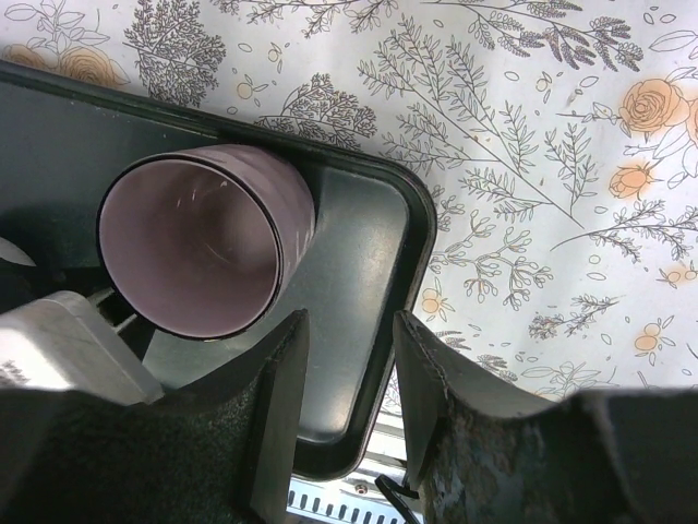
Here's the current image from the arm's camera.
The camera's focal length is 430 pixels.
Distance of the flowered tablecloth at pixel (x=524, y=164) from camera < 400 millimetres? yes
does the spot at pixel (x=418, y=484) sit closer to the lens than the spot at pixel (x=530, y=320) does yes
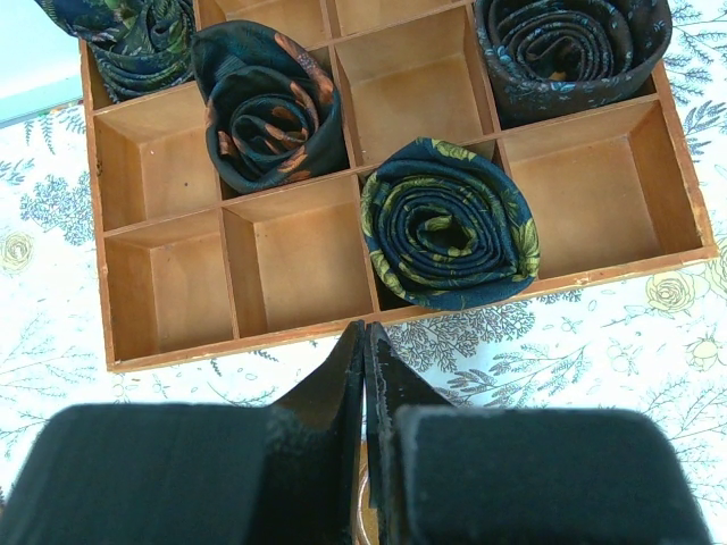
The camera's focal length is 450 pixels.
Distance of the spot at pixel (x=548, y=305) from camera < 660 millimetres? yes
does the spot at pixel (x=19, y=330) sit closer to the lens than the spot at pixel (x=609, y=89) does no
